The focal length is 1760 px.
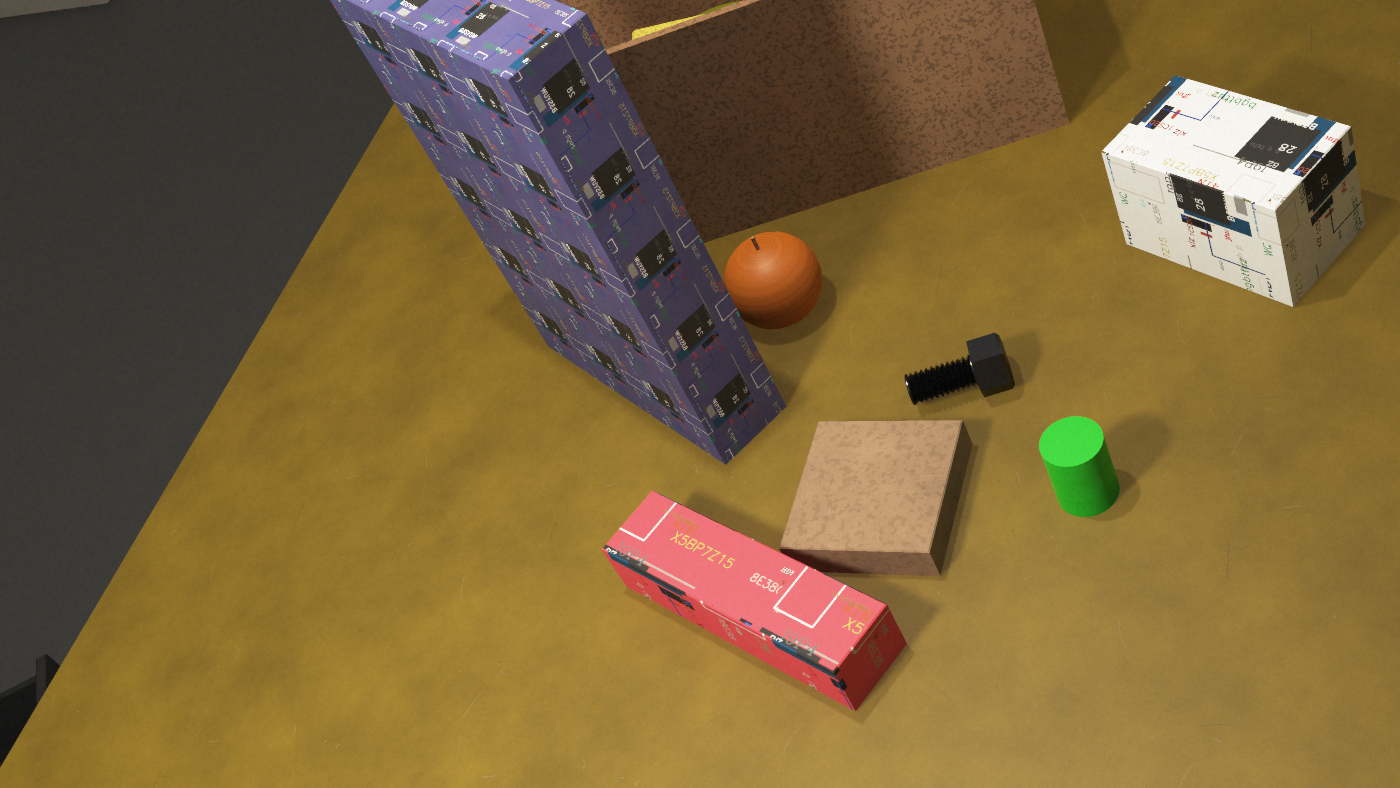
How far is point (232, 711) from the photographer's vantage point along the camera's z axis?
1090 millimetres

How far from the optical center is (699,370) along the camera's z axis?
3.369 ft

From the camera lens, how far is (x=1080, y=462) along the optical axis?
92.0cm

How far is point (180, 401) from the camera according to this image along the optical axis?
2.524 m

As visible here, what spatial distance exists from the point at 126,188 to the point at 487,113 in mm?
2235

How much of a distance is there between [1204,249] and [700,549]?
33.9 cm

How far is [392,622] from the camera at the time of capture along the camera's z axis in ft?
3.577

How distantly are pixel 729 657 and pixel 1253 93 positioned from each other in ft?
1.633

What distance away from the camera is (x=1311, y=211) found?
967mm

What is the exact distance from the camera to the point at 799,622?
3.036ft

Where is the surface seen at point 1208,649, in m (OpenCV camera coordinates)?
(0.253, 0.127, 0.872)

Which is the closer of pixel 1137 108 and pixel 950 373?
pixel 950 373

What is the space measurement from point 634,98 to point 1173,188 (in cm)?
34.7

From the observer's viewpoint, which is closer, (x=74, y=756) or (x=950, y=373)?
(x=950, y=373)

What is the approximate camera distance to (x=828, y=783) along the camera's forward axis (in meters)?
0.901

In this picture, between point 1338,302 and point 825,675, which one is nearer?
point 825,675

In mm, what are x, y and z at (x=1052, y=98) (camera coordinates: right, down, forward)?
(230, -193, 1148)
